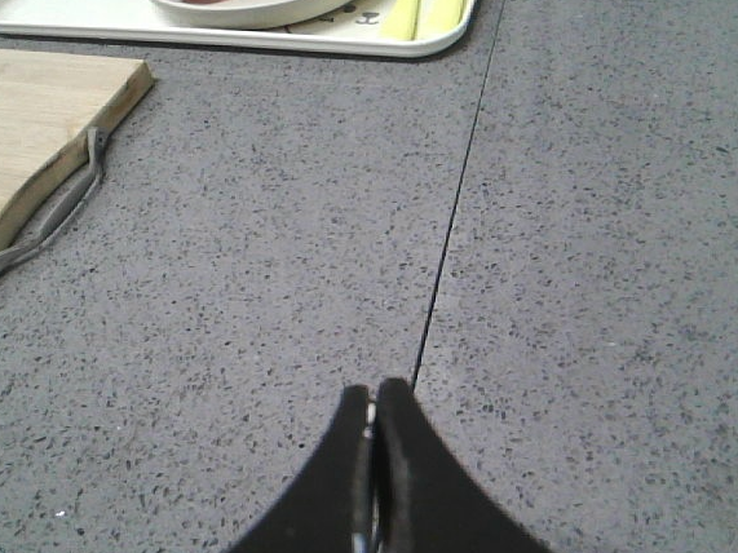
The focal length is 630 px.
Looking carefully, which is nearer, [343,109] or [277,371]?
[277,371]

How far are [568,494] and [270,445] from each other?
0.11 m

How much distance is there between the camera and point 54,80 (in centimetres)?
39.5

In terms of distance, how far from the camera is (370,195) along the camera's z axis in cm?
32.3

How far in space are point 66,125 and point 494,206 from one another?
0.799ft

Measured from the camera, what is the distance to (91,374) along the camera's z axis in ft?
0.89

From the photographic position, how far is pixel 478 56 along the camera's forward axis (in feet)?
1.30

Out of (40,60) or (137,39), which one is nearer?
(40,60)

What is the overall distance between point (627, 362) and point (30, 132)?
1.092ft

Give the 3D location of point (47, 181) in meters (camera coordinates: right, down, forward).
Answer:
(-0.173, -0.051, 0.344)

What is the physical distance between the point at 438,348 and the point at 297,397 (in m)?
0.06

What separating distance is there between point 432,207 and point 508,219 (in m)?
0.04

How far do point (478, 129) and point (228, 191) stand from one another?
0.460 feet

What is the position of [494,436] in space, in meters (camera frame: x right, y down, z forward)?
(0.046, 0.058, 0.234)

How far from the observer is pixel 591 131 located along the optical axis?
1.107ft

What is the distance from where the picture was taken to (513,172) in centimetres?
32.3

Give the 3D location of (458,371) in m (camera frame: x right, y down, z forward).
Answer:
(0.035, 0.037, 0.252)

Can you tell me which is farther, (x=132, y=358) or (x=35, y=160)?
(x=35, y=160)

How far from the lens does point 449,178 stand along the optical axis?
325 mm

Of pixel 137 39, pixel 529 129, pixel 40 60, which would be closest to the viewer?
pixel 529 129

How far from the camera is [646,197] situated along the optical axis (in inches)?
11.89

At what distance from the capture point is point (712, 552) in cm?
20.2

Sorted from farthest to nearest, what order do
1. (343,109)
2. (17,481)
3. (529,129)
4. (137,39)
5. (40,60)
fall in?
1. (137,39)
2. (40,60)
3. (343,109)
4. (529,129)
5. (17,481)
